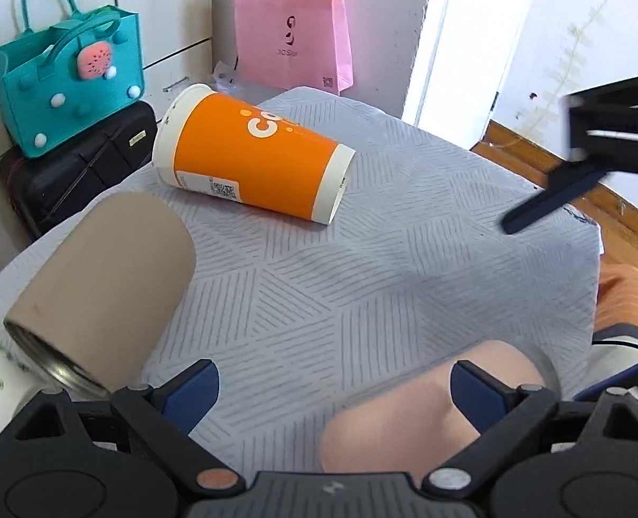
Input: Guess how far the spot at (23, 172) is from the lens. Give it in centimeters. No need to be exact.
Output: 57
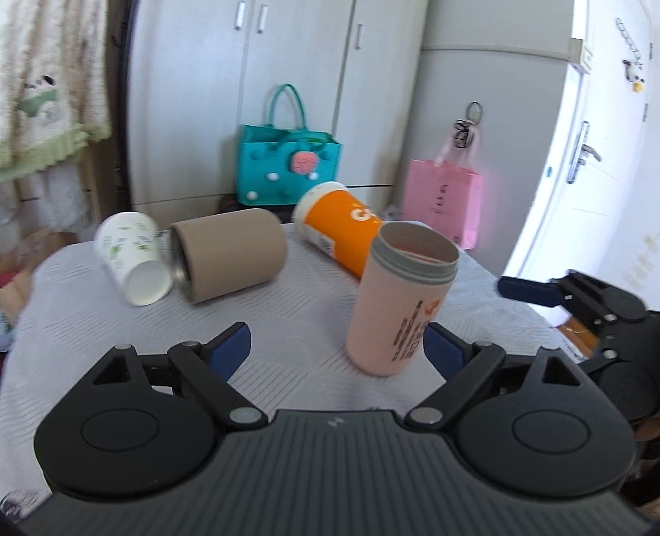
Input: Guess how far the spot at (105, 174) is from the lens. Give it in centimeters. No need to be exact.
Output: 85
